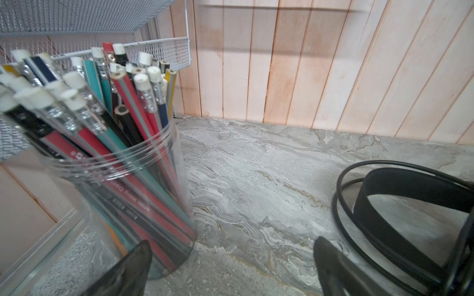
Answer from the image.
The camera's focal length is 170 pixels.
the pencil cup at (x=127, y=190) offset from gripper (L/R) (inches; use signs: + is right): -2.7
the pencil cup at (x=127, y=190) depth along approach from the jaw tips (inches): 1.1
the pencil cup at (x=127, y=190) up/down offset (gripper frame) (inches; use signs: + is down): -0.6
